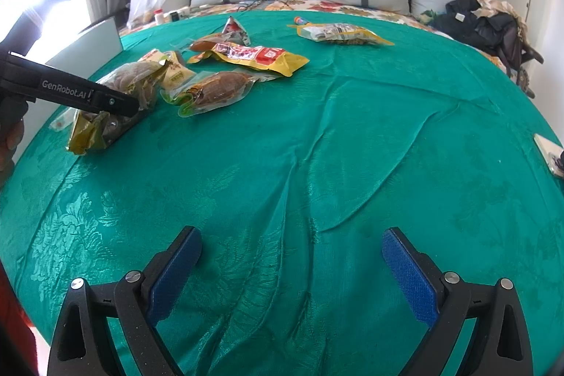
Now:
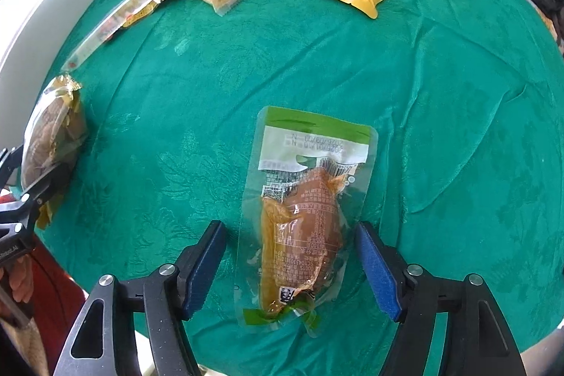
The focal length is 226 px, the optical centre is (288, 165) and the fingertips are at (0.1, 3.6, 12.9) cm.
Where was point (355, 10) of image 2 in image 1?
[273, 75]
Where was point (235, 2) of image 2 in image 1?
[182, 87]
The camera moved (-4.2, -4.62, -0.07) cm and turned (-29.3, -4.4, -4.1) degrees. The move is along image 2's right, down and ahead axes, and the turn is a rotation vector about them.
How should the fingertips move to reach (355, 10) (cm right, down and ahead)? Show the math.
Match in image 1: (273, 75)
Lens distortion: too large to triangulate
Depth ≈ 13.5 cm
Right of the camera ≈ 5.0 cm
Down from the camera ≈ -11.7 cm
From the fingertips = (right, down, depth) - fingertips = (5.0, -11.7, 13.5) - (0.1, 3.6, 12.9) = (4.9, -15.3, 0.6) cm
Between the fingers? no
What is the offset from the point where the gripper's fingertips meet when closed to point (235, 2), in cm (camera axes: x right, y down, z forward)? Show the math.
Match in image 1: (182, 87)
Lens distortion: too large to triangulate
Depth ≈ 13.8 cm
Right of the camera ≈ -4.1 cm
Down from the camera ≈ -12.6 cm
From the fingertips = (right, down, depth) - fingertips = (-4.1, -12.6, 13.8) - (0.1, 3.6, 12.9) = (-4.2, -16.2, 0.9) cm
Between the fingers? no
